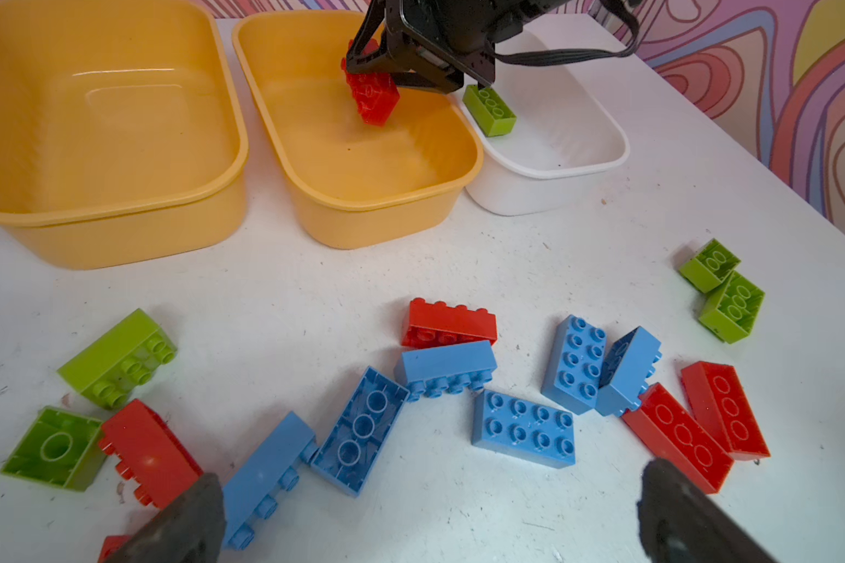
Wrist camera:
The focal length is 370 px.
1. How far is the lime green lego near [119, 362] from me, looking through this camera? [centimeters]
~20.6 centimeters
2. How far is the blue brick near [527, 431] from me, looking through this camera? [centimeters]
~23.5 centimeters
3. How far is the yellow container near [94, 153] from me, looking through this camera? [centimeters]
~30.8 centimeters
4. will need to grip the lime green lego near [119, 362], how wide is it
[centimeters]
~3.3 centimeters
